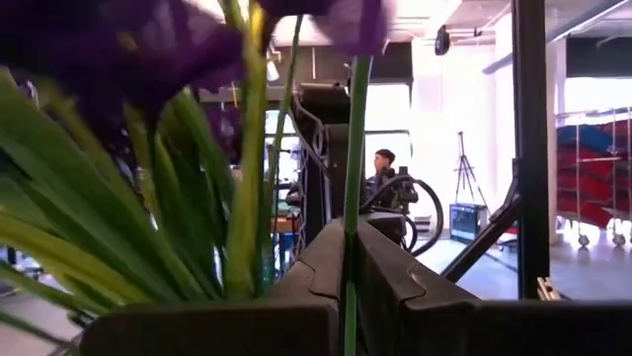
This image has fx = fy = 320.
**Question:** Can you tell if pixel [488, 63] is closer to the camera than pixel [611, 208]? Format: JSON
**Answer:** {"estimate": false}

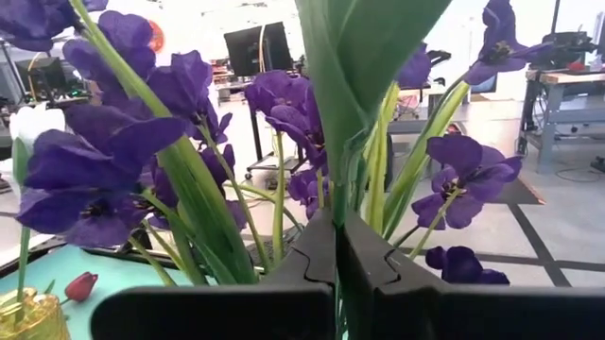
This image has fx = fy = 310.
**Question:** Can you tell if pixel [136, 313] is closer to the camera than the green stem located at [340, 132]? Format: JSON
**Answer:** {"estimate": true}

